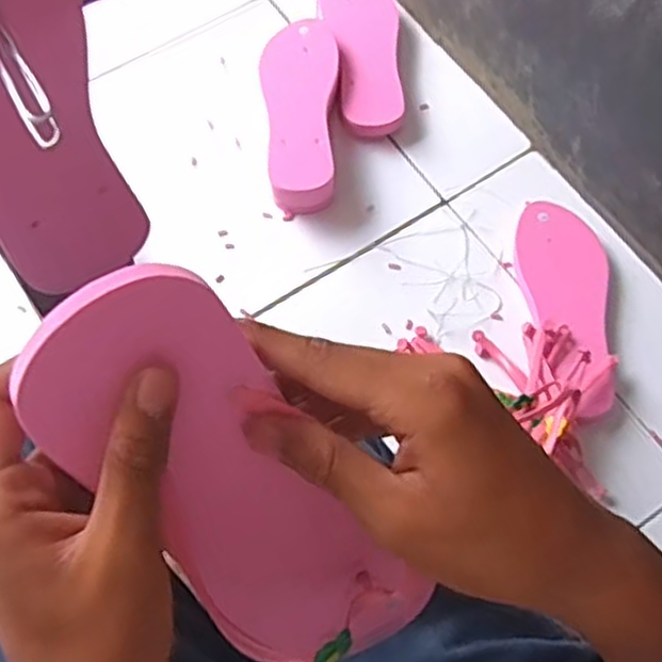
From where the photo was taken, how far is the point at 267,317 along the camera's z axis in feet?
2.740

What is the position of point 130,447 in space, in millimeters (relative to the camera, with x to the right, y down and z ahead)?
(-63, 36, 242)

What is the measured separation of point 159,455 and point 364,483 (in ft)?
0.235

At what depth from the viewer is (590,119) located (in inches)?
32.71

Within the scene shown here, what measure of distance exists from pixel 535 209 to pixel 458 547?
0.660 metres

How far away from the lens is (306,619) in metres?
0.347

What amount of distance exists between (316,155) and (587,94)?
293 millimetres

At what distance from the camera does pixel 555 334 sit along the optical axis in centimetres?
79.8

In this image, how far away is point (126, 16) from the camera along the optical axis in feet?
3.267

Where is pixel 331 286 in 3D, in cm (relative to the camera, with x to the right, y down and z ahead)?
(-0.1, -5.0, 85.8)

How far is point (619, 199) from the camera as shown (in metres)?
0.855

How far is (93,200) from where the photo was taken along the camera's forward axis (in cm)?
39.8

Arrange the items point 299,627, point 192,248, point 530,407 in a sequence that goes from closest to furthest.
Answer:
point 299,627, point 530,407, point 192,248

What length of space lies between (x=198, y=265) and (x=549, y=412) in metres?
0.399

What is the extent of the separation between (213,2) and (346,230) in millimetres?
388

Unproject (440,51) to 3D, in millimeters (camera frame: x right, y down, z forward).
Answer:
(137, -353, 970)

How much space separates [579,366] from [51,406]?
621mm

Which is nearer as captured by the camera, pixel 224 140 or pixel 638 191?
pixel 638 191

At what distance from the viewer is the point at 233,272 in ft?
2.820

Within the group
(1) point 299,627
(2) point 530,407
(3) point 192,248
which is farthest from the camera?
(3) point 192,248

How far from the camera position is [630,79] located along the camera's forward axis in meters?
0.753

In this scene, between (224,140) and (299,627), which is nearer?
(299,627)
